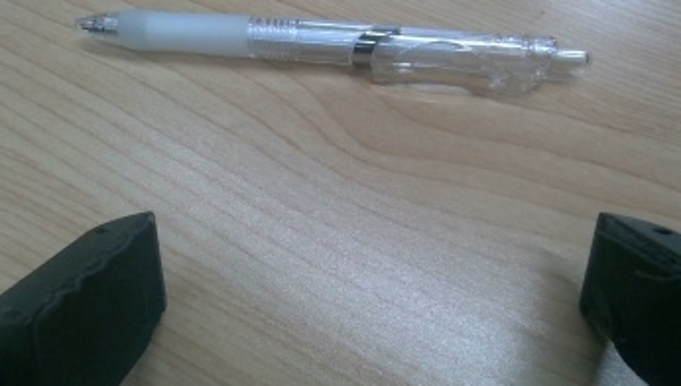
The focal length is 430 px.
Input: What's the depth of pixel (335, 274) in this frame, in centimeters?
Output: Roughly 10.0 cm from the viewpoint.
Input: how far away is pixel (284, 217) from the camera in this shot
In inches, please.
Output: Maybe 4.2 in.
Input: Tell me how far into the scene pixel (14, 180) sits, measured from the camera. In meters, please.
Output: Roughly 0.111 m.
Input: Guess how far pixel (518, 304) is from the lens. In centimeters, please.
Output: Looks like 9.8 cm.
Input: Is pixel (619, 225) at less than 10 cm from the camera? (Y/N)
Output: Y
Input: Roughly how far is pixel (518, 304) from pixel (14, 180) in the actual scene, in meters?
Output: It comes to 0.130 m.
